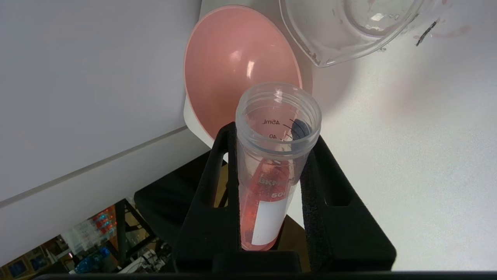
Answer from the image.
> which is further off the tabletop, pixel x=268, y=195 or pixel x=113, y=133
pixel x=268, y=195
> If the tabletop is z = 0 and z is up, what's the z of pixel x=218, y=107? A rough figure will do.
approx. 5 cm
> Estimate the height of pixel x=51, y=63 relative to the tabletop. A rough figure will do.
approx. 19 cm
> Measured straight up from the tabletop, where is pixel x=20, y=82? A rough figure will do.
approx. 22 cm
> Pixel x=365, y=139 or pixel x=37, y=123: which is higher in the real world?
pixel x=37, y=123
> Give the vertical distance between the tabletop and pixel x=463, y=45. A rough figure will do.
approx. 0 cm
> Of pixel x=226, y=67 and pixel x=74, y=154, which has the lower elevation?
pixel x=226, y=67
